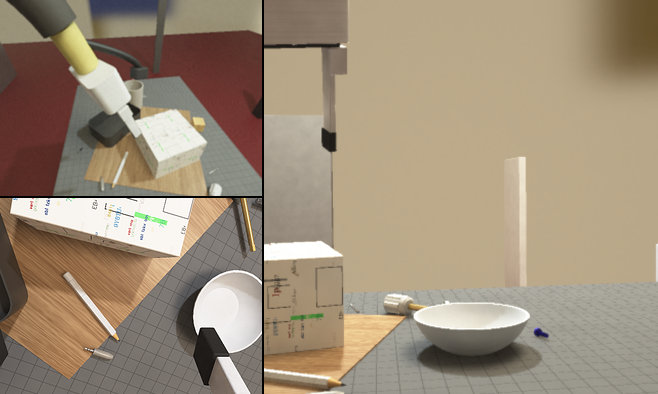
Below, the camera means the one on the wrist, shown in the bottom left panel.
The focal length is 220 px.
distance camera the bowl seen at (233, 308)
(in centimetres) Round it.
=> Approx. 35 centimetres
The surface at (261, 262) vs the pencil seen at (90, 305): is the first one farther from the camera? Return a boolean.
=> True
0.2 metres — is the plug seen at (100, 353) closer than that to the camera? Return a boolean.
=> False
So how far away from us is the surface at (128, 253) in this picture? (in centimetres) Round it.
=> Approx. 31 centimetres
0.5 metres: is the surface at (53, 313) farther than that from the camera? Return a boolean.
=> False
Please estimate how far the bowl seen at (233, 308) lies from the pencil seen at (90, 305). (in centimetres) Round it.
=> Approx. 23 centimetres
